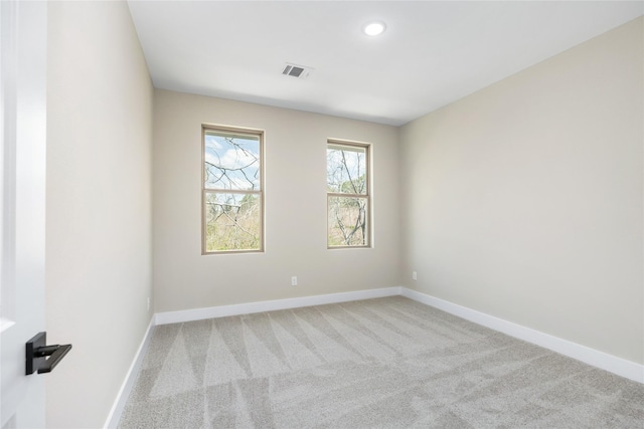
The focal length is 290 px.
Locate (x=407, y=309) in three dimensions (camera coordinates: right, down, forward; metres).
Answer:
(1.12, 1.26, 3.83)

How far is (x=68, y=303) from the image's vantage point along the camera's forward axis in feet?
3.67

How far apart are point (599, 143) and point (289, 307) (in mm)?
3595

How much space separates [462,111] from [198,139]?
3.26 meters

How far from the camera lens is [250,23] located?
225 centimetres

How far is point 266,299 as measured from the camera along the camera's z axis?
3.79 meters

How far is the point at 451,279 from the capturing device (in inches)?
148

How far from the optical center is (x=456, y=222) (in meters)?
3.70

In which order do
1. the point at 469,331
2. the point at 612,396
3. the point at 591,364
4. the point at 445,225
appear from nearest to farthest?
the point at 612,396 → the point at 591,364 → the point at 469,331 → the point at 445,225

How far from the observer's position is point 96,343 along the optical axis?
1415mm

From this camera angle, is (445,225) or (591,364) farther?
(445,225)

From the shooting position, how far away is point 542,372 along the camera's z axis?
7.49 ft

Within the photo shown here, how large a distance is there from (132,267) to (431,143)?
3.81 meters

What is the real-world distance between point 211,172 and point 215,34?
66.9 inches

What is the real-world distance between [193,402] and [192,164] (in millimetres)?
2533

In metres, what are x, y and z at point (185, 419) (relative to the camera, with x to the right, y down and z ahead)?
(-0.82, 1.24, 1.75)

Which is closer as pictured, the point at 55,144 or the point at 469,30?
the point at 55,144

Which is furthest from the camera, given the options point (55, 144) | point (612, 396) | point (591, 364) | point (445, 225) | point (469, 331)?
point (445, 225)

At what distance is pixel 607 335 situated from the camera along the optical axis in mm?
2322

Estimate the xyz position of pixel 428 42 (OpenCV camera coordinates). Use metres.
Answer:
(0.91, -1.47, 2.47)

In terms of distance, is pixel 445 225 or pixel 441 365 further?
pixel 445 225

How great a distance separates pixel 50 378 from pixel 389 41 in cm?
293

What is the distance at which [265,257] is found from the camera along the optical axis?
3.80m
